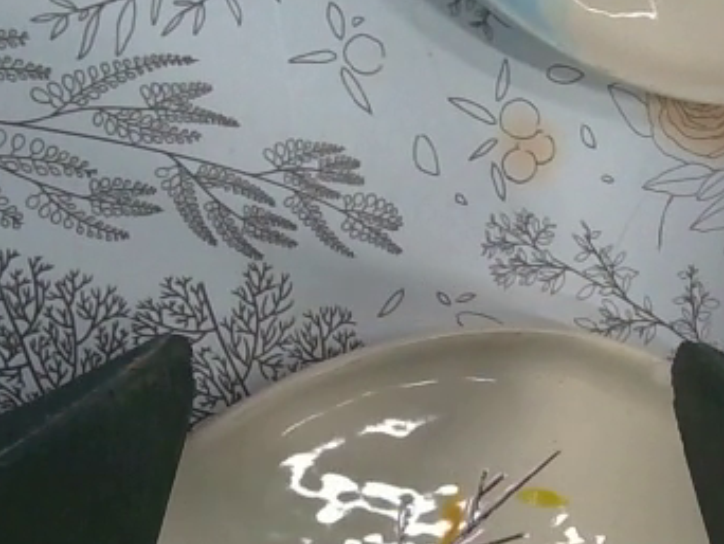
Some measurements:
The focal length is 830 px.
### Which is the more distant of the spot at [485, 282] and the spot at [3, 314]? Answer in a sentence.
The farther one is the spot at [485, 282].

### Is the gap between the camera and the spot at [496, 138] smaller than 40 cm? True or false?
True.

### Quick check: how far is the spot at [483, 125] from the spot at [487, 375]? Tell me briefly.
5.5 cm

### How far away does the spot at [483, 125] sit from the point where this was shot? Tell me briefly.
Somewhere near 17.4 cm.

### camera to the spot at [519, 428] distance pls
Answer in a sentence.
I'd say 18.9 cm.

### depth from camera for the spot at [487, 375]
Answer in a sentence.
The spot at [487, 375] sits about 18.3 cm away.

